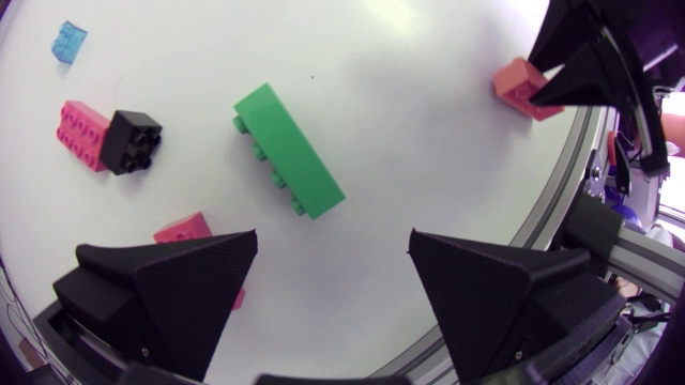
Find the distance between the surface at [398, 244] and the camera.

About 15.1 centimeters

Estimate, in the real 3D scene, the distance from the surface at [395, 208] to the surface at [498, 271].

About 9.9 centimeters

How far is the surface at [331, 228] from where the picture was taken?

About 14.4 centimeters

From the camera, how far is the surface at [395, 208]?

About 14.7 centimeters

Which one is farther, camera-wise: the surface at [239, 125] or the surface at [498, 271]?

The surface at [239, 125]

